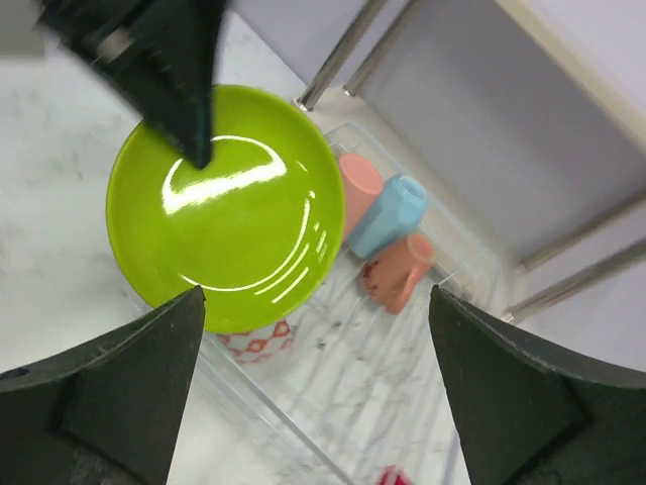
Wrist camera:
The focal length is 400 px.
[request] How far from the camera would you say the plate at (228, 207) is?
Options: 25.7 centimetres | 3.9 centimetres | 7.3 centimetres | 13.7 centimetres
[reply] 25.7 centimetres
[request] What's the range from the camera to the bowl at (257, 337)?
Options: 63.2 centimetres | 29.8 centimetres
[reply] 29.8 centimetres
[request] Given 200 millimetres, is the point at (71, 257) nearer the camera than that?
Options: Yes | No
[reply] No
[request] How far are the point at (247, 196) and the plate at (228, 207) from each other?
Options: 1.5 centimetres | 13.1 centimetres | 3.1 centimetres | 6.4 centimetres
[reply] 1.5 centimetres
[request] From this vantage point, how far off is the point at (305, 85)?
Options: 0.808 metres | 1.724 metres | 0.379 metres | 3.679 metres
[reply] 0.808 metres
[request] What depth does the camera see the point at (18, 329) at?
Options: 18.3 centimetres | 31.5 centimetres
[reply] 31.5 centimetres
